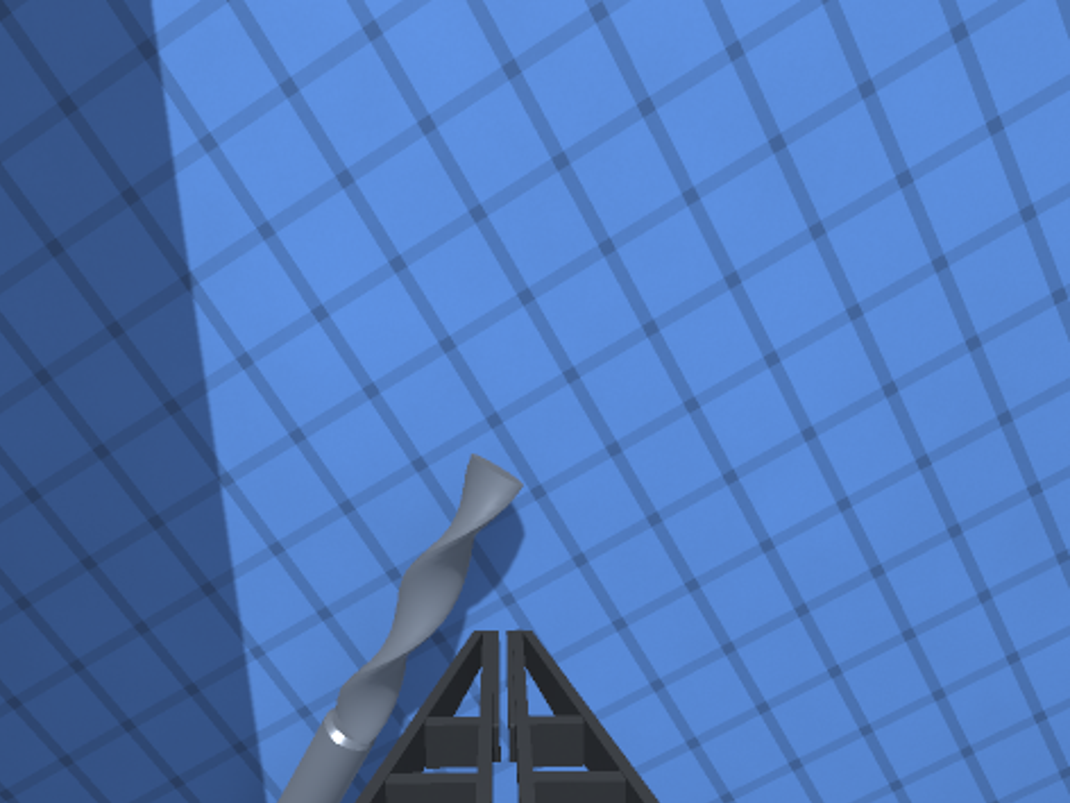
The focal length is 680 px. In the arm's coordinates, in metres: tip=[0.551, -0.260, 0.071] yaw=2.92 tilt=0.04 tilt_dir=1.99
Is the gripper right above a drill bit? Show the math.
Drill bit: at (379, 679)
Going straight down, the gripper lands at: (496, 539)
Error right in the picture ≈ -0.026 m
Error up in the picture ≈ -0.027 m
Picture right, in the arm's axes = (cos(yaw), sin(yaw)) = (cos(2.92), sin(2.92)) = (-0.976, 0.220)
Picture up, in the arm's axes = (-sin(yaw), cos(yaw)) = (-0.220, -0.976)
Move = error right * picture right + error up * picture up = -0.026 * (-0.976, 0.220) + (-0.027) * (-0.220, -0.976) = (0.031, 0.021) m
Goal = tip + move = (0.551, -0.260) + (0.031, 0.021) = (0.582, -0.239) m
Length of the move = sqrt(0.031^2 + 0.021^2) = 0.037 m
Lined up (within 0.02 m)? 0.037 >= 0.02, so no
